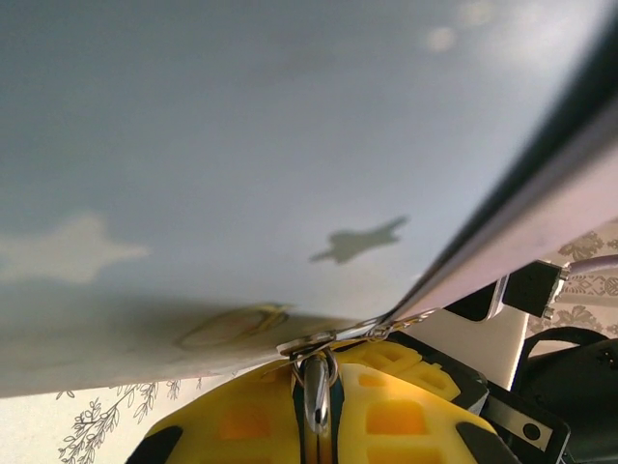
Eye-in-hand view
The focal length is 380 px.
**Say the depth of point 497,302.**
Its depth is about 6.4 in.

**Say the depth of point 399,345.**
Its depth is about 6.4 in.

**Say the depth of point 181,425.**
Its depth is about 2.4 in.

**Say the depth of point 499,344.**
Its depth is about 6.5 in.

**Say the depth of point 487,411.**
Its depth is about 6.3 in.

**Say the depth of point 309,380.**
Its depth is about 2.9 in.

